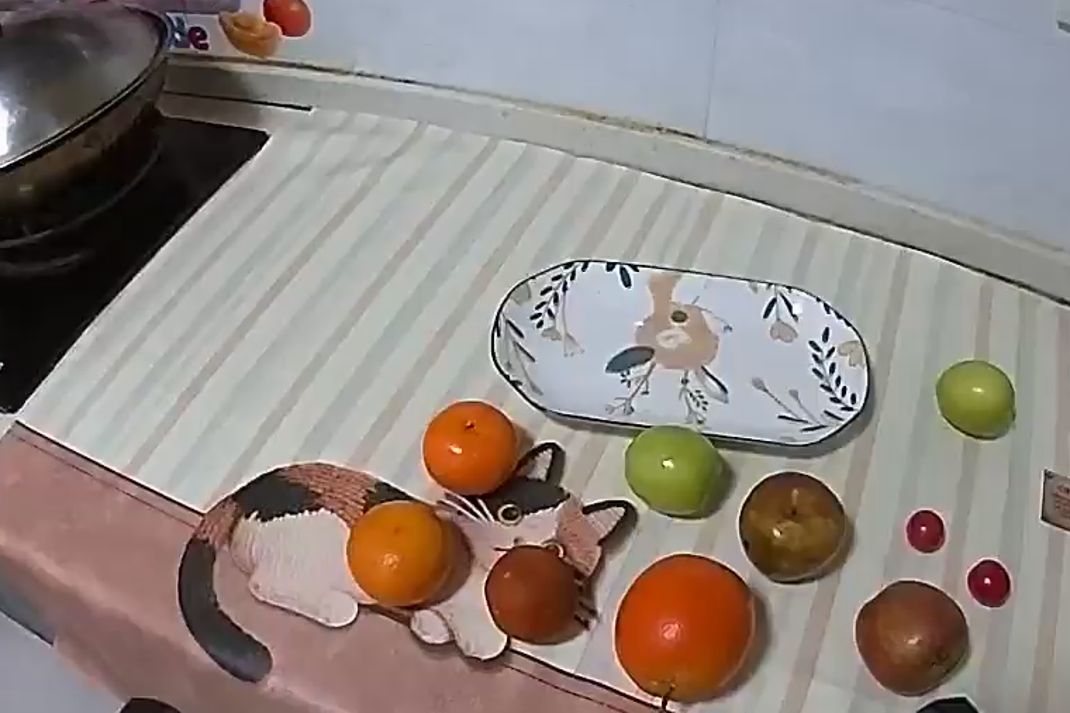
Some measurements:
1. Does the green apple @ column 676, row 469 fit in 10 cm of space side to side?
Yep
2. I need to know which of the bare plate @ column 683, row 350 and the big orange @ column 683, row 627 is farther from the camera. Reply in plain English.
The bare plate is further.
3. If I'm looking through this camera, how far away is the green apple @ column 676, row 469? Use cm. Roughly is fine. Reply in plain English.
Its depth is about 53 cm.
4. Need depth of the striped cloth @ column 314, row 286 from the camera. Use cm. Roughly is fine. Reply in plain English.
That's 69 cm.
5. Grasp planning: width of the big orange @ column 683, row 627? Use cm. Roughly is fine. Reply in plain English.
Roughly 8 cm.
